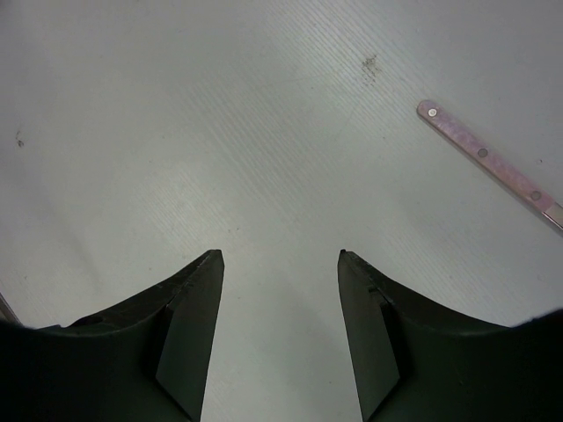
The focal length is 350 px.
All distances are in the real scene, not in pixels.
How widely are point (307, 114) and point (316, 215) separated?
0.273 ft

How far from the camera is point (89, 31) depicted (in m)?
0.329

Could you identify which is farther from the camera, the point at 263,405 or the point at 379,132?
the point at 263,405

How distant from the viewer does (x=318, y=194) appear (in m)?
0.287

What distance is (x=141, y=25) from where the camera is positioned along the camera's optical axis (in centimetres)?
31.5

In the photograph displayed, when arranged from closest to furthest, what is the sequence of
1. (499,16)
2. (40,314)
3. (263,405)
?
(499,16), (263,405), (40,314)

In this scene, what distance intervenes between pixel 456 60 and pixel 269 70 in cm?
14.3

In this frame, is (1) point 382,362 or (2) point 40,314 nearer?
(1) point 382,362

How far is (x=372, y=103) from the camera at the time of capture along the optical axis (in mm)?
271

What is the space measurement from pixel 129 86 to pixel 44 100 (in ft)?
0.333

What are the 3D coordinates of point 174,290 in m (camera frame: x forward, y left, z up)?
(0.096, 0.029, -0.023)

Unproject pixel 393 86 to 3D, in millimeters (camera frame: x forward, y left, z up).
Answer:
(266, -89, 95)

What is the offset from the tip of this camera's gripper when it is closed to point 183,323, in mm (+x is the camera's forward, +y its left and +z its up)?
(-57, 25, -10)

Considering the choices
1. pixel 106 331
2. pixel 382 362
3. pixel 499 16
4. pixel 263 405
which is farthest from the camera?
pixel 263 405

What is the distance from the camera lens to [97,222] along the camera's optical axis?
34.3cm

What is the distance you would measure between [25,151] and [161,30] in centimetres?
19.5

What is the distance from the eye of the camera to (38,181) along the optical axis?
0.357m

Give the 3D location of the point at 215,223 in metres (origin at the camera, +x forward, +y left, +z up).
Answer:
(0.311, 0.057, -0.013)

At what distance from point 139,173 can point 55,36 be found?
0.539 feet

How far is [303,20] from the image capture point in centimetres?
27.9

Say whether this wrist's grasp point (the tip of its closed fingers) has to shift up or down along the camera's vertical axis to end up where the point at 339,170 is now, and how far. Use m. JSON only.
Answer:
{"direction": "up", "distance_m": 0.053}

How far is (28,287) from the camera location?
371 mm

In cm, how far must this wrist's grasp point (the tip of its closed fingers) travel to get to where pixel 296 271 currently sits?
15.1

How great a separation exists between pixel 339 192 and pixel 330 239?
3.9cm

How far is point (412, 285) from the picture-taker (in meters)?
0.273

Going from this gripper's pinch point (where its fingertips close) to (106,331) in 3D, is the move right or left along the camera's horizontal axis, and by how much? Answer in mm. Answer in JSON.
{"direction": "left", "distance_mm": 31}

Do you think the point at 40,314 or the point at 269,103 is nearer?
the point at 269,103
